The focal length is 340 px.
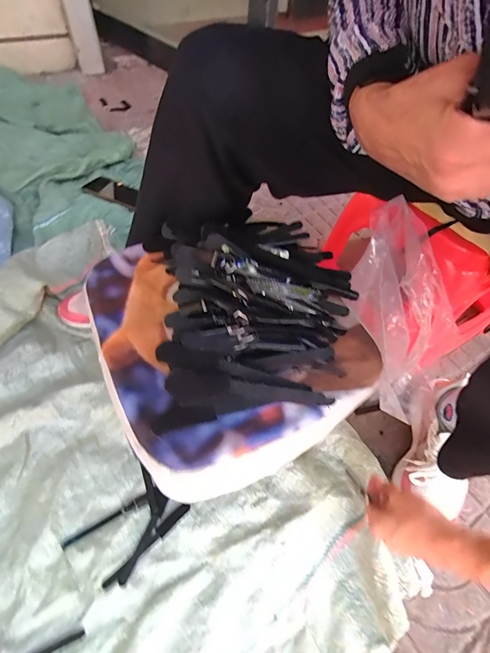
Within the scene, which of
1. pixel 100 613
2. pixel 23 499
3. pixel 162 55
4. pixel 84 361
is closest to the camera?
pixel 100 613

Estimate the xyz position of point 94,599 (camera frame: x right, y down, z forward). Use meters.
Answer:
(-0.183, 0.332, 0.414)

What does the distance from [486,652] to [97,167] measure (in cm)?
115.9

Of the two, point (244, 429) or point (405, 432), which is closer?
point (244, 429)

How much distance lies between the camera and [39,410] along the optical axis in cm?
51.6

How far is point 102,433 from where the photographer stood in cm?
52.6

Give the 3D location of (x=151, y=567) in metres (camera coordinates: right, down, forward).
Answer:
(-0.122, 0.315, 0.443)

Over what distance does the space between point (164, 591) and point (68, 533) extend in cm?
14.7

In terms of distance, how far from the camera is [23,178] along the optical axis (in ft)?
2.625

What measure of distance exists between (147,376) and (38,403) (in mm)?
318

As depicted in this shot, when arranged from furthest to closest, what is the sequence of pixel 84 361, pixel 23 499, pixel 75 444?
1. pixel 84 361
2. pixel 75 444
3. pixel 23 499

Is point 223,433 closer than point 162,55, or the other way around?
point 223,433

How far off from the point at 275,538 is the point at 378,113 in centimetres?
48.9

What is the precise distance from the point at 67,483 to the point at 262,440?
0.353 metres

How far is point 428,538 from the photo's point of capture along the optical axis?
0.307 metres

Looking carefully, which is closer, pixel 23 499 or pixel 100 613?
pixel 100 613

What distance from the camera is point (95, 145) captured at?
2.976 ft

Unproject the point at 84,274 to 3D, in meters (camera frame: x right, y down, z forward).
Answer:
(-0.314, -0.102, 0.657)

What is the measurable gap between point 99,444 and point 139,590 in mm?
195

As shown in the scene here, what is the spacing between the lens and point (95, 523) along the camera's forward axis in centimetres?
46.3

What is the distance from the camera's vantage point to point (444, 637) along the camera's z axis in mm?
430

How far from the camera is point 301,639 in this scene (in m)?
0.410

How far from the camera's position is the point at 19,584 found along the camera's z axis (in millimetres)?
418
